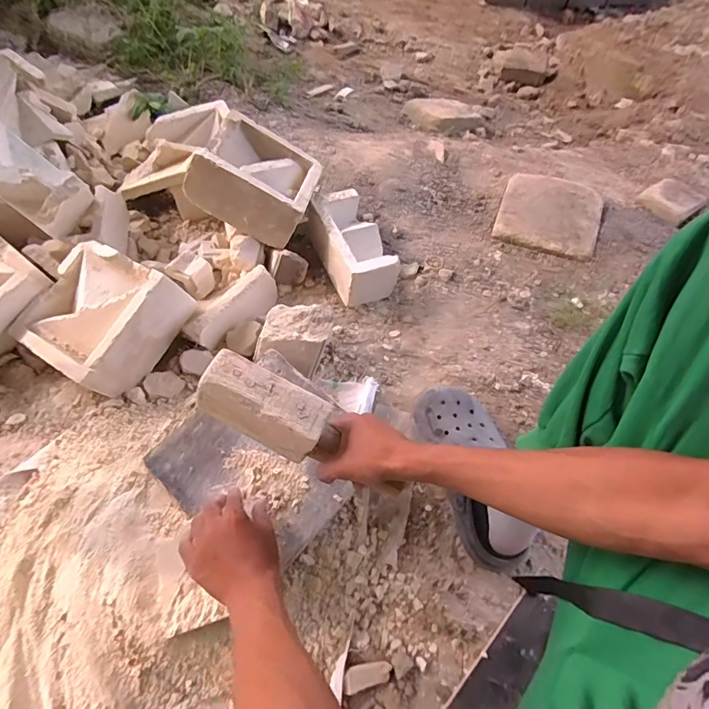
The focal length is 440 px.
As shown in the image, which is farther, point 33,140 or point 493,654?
point 33,140

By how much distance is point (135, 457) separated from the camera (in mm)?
620

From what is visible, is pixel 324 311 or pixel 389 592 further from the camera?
pixel 324 311

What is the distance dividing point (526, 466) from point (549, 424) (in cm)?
12.3

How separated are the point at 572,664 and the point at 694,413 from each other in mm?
218

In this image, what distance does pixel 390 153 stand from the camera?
1.052m

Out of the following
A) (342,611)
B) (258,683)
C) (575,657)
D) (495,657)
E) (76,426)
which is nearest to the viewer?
(258,683)

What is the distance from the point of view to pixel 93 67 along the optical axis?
1.091 meters

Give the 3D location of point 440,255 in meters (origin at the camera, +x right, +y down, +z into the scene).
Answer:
(0.173, -0.201, 0.900)

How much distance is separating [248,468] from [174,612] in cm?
17.9

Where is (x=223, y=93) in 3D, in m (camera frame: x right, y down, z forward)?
(-0.322, -0.641, 1.094)

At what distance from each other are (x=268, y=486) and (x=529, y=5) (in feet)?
8.029

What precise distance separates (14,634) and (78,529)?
116 mm

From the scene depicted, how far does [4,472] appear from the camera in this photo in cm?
62.4

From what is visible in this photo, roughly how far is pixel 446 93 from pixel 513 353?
123.5cm

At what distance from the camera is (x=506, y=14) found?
1.960 meters

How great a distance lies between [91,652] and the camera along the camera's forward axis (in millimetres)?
485

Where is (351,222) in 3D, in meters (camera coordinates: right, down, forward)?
(-0.005, -0.266, 0.893)

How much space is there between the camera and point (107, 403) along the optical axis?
681 mm

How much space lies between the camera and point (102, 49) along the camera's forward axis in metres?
1.082

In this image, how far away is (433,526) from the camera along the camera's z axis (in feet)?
2.115

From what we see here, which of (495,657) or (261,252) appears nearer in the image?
(495,657)

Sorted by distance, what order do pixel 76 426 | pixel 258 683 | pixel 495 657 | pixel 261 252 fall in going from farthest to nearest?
pixel 261 252 > pixel 76 426 > pixel 495 657 > pixel 258 683
